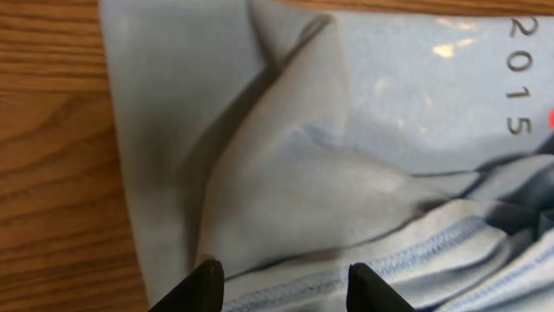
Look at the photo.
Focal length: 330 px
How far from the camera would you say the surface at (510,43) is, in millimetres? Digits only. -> 153
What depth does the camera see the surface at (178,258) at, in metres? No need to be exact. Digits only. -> 0.14
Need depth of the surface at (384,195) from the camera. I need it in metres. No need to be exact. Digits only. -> 0.12
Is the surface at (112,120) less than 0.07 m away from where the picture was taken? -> No
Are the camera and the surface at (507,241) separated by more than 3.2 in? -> Yes
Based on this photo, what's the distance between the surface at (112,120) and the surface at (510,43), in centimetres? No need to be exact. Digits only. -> 19
